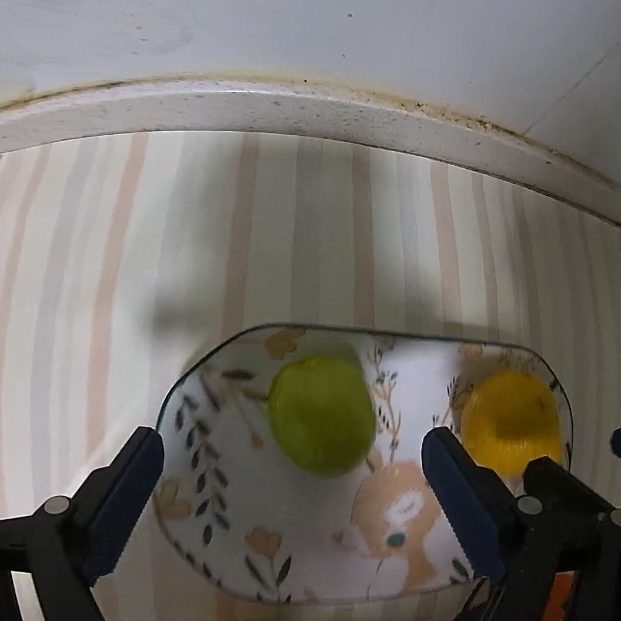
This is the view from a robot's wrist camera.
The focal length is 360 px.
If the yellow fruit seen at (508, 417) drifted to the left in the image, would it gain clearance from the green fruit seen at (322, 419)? No
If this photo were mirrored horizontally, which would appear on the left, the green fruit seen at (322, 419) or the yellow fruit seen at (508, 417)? The yellow fruit
